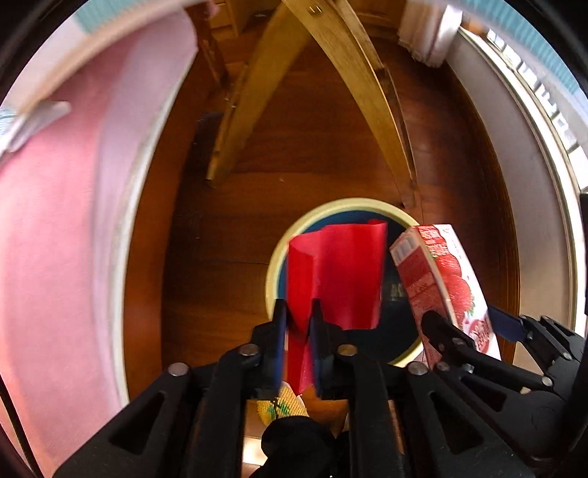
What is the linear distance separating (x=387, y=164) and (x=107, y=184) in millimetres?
435

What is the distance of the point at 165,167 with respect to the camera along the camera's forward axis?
14.35 inches

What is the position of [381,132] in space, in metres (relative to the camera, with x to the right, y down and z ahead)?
(0.129, -0.159, 0.295)

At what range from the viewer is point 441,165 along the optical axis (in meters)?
0.568

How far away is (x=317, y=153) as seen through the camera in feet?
1.894

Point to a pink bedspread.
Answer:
(54, 239)

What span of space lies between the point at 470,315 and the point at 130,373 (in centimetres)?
43.5

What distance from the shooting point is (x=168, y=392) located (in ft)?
0.160

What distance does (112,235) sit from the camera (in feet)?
0.759

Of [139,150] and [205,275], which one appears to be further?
[205,275]

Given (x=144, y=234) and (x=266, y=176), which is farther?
(x=266, y=176)

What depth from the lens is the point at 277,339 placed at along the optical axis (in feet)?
0.270

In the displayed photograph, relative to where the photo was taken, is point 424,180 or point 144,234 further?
point 424,180

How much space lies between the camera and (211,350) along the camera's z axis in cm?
47.3

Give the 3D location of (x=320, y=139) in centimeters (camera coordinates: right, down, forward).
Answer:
(7.2, -27.9, 58.9)

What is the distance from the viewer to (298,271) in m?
0.103

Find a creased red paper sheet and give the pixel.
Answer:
(338, 272)

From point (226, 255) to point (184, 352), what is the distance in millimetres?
276

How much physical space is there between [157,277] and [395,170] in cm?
49.1

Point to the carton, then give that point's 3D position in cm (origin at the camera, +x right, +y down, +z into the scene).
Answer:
[441,279], at (10.0, 2.6, 12.8)
